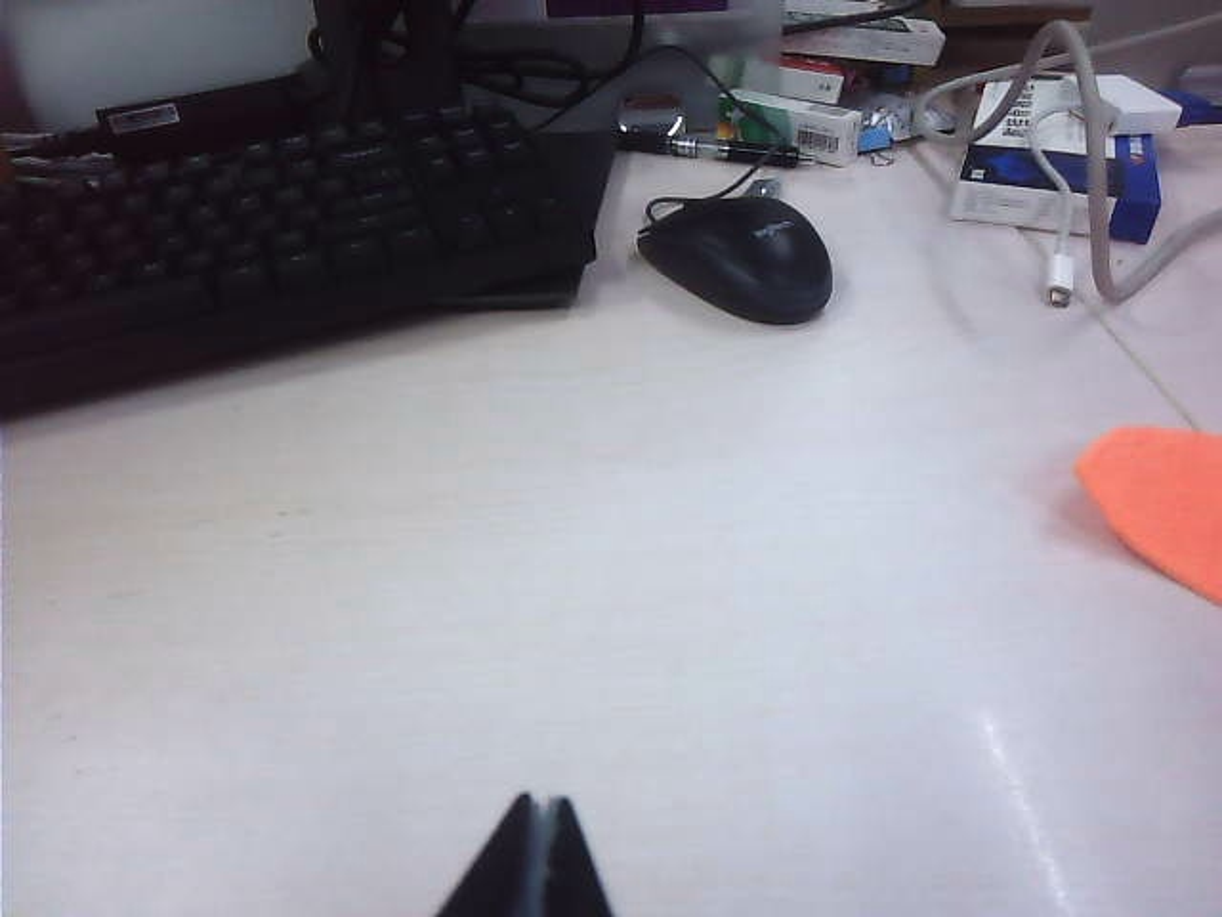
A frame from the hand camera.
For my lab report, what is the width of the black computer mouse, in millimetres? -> 59
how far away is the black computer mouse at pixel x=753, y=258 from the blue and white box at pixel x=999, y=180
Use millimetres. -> 163
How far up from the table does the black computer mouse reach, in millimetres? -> 36
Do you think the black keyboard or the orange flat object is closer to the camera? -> orange flat object
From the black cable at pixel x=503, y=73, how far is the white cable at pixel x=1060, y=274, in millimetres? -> 344
